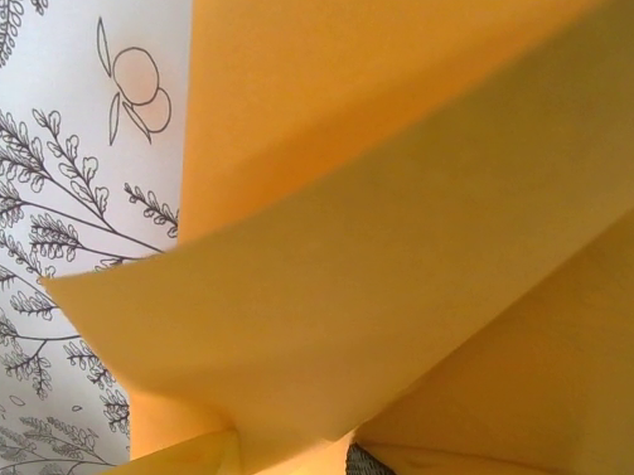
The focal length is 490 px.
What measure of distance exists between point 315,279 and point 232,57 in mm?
33

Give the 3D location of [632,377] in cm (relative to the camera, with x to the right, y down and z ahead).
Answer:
(4.0, 1.8, 6.2)

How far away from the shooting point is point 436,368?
2.92 inches

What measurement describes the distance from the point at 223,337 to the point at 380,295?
30 millimetres

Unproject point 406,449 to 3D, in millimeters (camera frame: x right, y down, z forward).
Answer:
(15, 35, 79)

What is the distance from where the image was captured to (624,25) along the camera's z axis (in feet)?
0.161

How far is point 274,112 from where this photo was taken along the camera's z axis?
2.67 inches

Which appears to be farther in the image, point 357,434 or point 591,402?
point 357,434

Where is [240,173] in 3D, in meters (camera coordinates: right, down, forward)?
(-0.011, -0.009, 0.073)

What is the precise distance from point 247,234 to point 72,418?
0.095 meters

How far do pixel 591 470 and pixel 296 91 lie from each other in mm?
67

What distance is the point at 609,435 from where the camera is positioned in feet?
0.215

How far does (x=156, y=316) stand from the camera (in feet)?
0.296

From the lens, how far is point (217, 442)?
82 mm

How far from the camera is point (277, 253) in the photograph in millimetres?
72

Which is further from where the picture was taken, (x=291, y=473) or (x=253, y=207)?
(x=291, y=473)

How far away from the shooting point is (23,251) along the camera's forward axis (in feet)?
0.364

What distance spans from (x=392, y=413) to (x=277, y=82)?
0.055 m

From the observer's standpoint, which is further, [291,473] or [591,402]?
[291,473]

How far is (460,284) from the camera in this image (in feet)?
0.212

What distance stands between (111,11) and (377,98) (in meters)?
0.045
